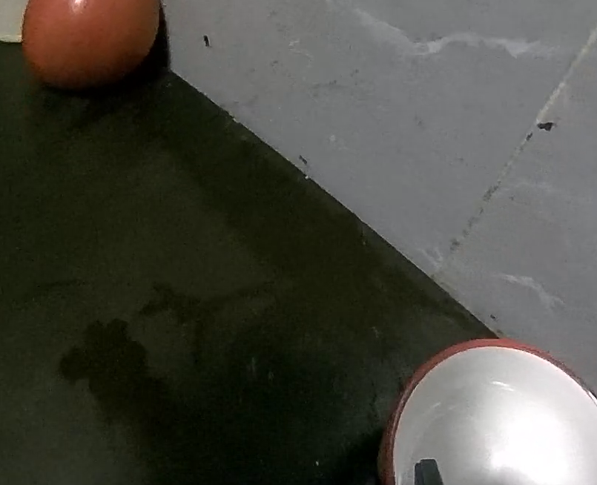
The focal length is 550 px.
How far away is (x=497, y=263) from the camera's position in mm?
210

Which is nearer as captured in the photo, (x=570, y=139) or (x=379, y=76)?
(x=570, y=139)

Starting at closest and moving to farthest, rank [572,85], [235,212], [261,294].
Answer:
[572,85] < [261,294] < [235,212]

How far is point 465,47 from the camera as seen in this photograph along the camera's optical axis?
0.17 meters

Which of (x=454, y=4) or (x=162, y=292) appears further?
(x=162, y=292)

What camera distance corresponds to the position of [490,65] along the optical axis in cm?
17.0

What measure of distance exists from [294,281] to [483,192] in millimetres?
81

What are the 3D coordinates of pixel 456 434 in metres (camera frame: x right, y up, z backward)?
(0.052, -0.063, -0.170)

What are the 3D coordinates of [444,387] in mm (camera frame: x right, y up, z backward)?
(47, -46, -169)

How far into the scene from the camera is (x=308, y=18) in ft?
0.70

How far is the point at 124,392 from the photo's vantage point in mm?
179

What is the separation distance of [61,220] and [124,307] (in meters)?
0.05

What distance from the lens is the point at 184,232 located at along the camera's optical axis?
0.739ft

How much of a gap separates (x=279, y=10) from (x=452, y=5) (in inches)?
3.21

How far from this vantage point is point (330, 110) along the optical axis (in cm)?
23.2

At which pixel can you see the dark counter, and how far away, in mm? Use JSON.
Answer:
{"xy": [20, 291], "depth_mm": 195}

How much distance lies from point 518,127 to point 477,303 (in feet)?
0.28

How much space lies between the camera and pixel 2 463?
0.509ft

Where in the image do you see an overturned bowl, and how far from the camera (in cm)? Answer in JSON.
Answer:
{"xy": [90, 21], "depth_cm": 23.2}
